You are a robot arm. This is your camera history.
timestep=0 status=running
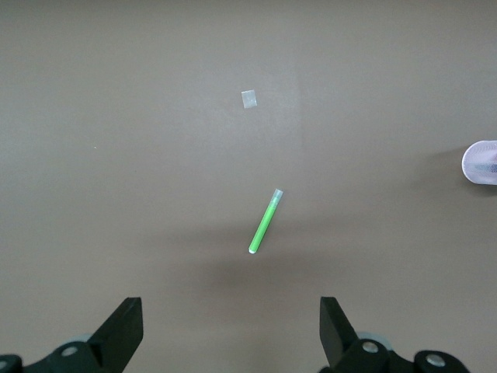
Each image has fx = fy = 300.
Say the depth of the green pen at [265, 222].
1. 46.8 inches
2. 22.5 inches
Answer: 2
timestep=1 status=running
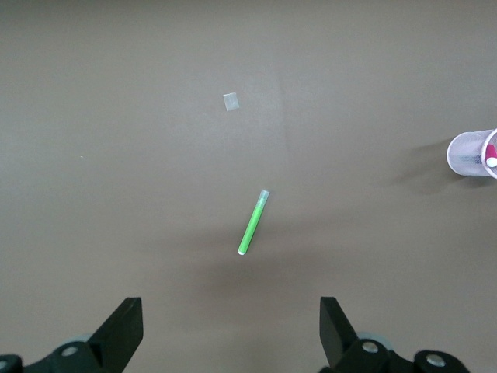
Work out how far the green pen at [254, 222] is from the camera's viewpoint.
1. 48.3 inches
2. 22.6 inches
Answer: 2
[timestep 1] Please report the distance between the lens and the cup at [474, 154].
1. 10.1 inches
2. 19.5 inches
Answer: 2
